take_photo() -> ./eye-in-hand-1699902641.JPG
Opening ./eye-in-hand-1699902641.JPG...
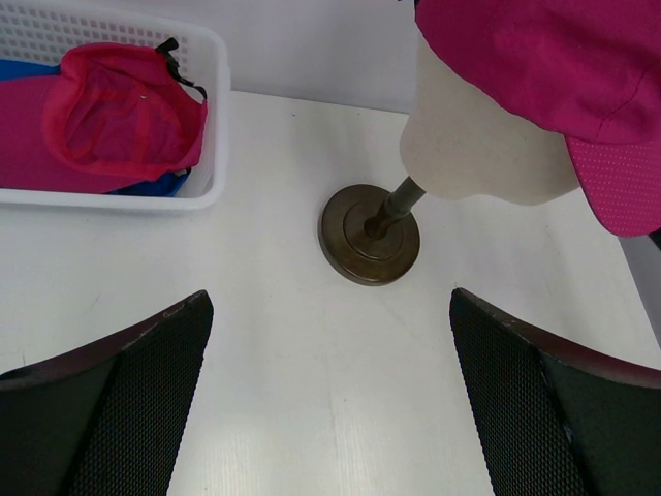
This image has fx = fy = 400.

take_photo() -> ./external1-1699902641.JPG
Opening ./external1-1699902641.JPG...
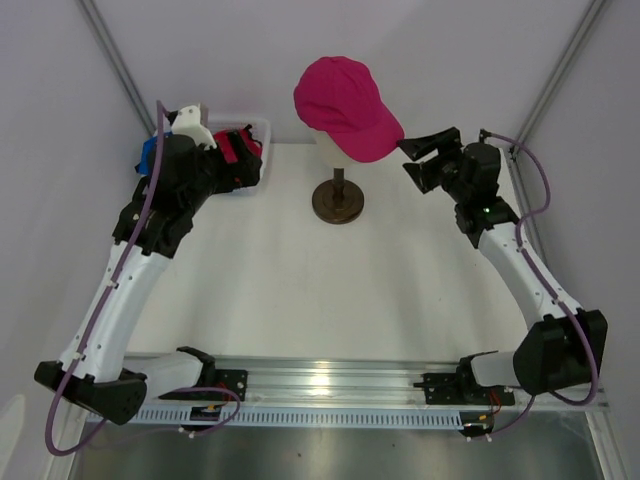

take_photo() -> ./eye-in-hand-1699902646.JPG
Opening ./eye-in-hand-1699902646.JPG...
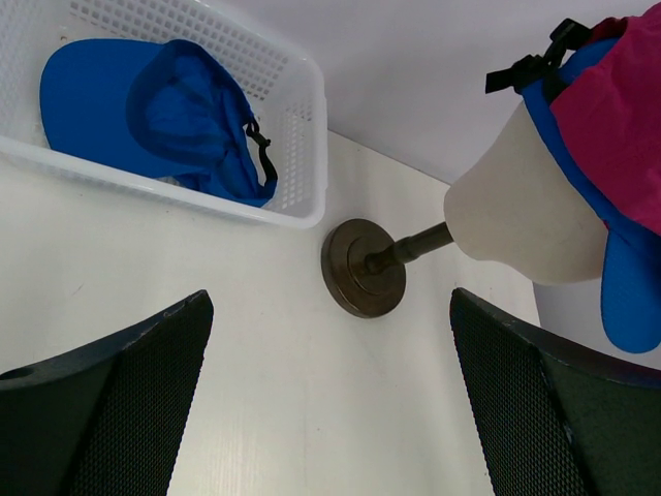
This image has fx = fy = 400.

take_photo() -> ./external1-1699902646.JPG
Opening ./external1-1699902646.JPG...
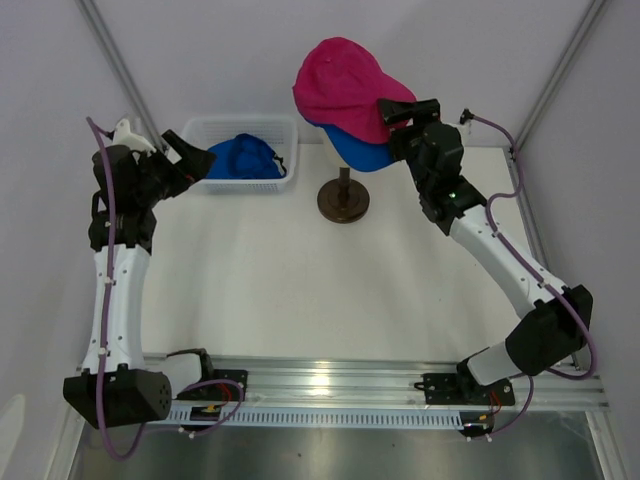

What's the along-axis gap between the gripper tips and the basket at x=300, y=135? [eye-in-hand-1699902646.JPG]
391 mm more.
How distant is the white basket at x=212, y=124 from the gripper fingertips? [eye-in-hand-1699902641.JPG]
Roughly 414 mm.
